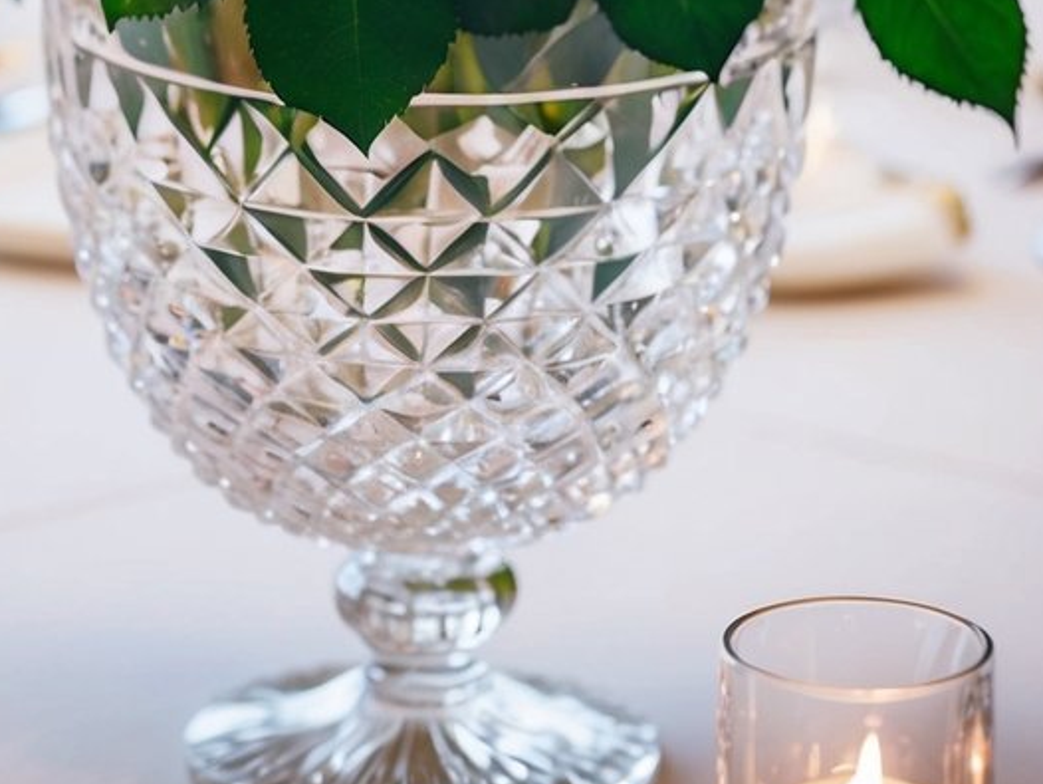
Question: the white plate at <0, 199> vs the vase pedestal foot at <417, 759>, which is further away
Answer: The white plate

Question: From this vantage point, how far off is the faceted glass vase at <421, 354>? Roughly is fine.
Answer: 1063 millimetres

